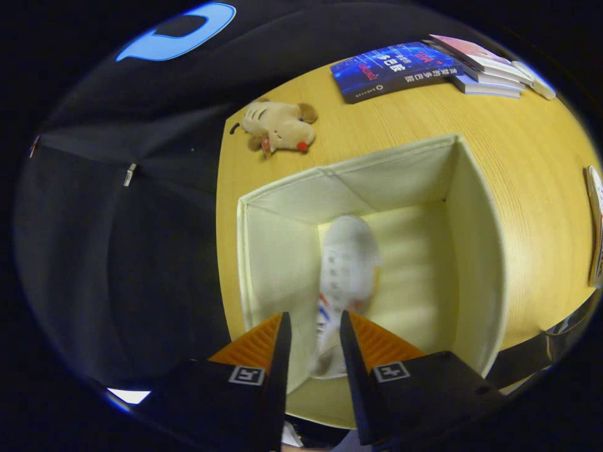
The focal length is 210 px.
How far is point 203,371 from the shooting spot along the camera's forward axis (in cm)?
6.1

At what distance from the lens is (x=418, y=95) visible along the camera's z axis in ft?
0.871

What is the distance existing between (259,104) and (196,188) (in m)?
0.567

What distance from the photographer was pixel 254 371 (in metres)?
0.066

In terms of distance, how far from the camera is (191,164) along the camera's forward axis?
0.801m

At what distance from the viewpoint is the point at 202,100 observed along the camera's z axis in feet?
1.747

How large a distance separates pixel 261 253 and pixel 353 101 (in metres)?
0.369

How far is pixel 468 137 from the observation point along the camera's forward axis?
214 millimetres

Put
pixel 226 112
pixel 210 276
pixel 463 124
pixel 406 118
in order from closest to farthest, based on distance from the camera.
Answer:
pixel 463 124 < pixel 406 118 < pixel 226 112 < pixel 210 276

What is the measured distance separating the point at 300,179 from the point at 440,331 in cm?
28.2

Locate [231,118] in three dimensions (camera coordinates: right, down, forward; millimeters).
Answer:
(-258, -445, 618)

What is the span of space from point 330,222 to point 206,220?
0.691m

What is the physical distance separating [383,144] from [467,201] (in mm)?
211

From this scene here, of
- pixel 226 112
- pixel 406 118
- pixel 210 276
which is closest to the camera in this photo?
pixel 406 118

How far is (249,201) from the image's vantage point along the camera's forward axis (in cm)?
19.4

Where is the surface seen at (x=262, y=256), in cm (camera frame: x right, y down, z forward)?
(-3.8, 3.4, 20.0)

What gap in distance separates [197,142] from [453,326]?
3.420 feet

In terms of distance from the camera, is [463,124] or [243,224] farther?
[463,124]

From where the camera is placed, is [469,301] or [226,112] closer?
[469,301]

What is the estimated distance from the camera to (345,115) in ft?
1.138

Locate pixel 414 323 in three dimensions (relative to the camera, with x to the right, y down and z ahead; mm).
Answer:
(153, 153, 222)

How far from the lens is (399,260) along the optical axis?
25.1 centimetres

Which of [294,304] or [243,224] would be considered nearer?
[243,224]
